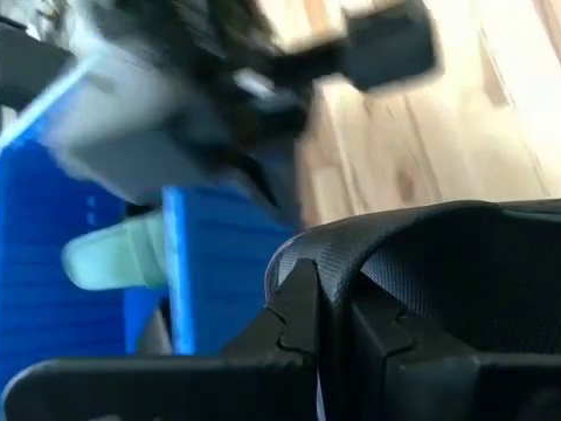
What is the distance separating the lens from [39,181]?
63.4cm

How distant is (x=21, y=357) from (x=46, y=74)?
9.906 ft

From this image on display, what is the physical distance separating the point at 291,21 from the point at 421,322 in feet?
1.74

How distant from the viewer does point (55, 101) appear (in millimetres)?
486

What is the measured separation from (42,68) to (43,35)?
0.87 metres

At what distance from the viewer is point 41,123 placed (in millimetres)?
522

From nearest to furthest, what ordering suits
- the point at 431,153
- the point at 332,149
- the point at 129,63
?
the point at 129,63, the point at 431,153, the point at 332,149

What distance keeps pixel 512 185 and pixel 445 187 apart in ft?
0.19

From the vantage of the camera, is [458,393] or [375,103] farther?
[375,103]

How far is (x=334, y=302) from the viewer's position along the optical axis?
0.268 feet

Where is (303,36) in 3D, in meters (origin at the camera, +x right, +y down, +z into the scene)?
(0.031, -0.230, 0.501)

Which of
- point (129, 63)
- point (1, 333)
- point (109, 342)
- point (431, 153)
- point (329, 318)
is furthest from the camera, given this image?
point (109, 342)

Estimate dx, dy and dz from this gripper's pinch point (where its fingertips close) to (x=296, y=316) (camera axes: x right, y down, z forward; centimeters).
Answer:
(-1.2, -0.1, -3.9)

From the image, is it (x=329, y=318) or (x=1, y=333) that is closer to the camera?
(x=329, y=318)

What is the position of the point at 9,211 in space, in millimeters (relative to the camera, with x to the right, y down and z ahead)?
(-415, 1, 594)

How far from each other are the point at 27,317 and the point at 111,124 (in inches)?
20.81

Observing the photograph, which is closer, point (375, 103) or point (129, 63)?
point (129, 63)

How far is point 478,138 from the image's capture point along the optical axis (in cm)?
33.8

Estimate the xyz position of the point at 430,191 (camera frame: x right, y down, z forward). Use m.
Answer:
(0.147, -0.019, 0.363)

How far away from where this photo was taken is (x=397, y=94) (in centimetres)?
39.9

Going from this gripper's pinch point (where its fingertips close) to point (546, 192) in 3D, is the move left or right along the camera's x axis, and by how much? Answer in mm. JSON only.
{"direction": "right", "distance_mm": 203}

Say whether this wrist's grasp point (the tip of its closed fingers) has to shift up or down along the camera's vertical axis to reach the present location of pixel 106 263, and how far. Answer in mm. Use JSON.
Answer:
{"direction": "down", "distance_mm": 54}

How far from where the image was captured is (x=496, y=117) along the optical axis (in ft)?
1.08

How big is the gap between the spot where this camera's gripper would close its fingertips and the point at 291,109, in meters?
0.09

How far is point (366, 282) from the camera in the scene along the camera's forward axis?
0.283 ft

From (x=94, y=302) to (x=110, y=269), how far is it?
0.413ft

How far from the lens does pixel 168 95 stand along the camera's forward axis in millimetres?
148
